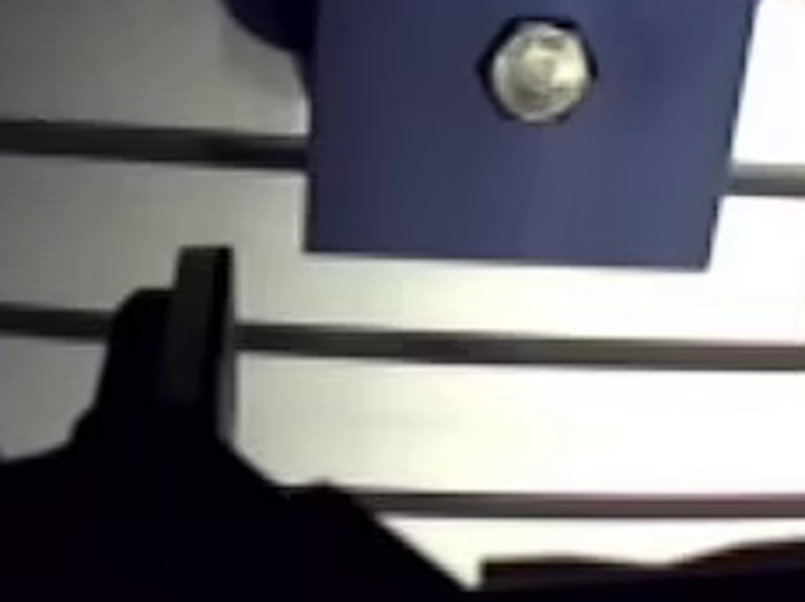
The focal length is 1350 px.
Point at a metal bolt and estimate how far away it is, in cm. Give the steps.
Position in the image: (537, 68)
Endpoints: (488, 71), (593, 71)
Size in the image = 593 - 488 = 105 px
True size ≈ 1.8 cm
Distance = focal length × true size / size in the image = 1350 × 1.8 / 105 = 23.1 cm
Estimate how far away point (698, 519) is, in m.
0.350
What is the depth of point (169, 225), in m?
0.313
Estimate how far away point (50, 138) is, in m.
0.311
